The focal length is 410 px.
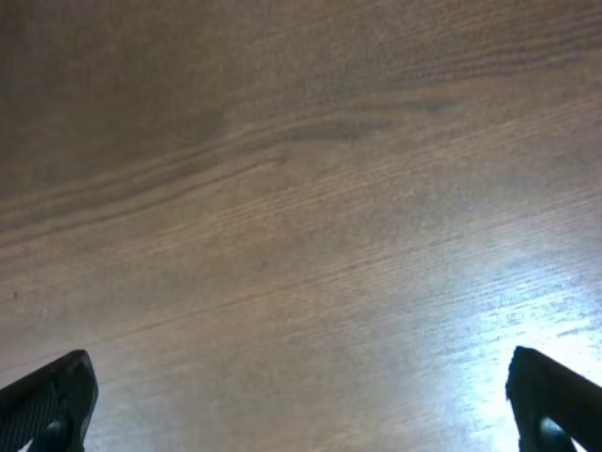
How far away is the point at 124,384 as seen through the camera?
0.847 ft

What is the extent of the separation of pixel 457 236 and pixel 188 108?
176 mm

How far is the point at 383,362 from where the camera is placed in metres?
0.252

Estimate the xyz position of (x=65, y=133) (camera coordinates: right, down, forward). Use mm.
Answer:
(-143, -56, 242)

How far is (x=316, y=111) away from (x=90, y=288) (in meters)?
0.177

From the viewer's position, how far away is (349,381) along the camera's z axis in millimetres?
253

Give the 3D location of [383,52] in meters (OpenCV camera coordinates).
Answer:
(0.047, -0.099, 0.233)

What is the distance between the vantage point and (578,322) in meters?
0.245

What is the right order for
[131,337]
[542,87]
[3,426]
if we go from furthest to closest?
[131,337], [542,87], [3,426]

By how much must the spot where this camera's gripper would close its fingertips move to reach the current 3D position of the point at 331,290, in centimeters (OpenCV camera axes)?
(2.1, 0.5, 15.3)

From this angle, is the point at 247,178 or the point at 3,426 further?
the point at 247,178

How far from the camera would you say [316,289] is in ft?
0.813

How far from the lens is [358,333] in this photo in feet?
0.820

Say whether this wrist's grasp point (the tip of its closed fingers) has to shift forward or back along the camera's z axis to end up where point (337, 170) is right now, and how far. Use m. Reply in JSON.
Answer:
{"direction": "forward", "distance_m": 0.145}

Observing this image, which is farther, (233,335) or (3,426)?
(233,335)

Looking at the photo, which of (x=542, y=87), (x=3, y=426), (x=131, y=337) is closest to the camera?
(x=3, y=426)

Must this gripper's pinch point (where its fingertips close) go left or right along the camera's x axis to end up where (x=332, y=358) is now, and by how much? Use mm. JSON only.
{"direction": "right", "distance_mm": 22}

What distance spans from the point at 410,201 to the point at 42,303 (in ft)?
0.783

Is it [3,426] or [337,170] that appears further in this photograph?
[337,170]

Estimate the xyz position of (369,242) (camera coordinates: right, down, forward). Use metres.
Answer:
(0.041, 0.010, 0.244)

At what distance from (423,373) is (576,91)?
0.187 m

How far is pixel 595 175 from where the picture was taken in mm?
236

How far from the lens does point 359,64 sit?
0.767 feet

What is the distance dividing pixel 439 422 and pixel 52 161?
0.289 metres

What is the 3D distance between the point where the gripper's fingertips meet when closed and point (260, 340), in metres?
0.163

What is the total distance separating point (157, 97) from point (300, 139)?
8.9 centimetres

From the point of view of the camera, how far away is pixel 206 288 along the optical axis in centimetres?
25.0
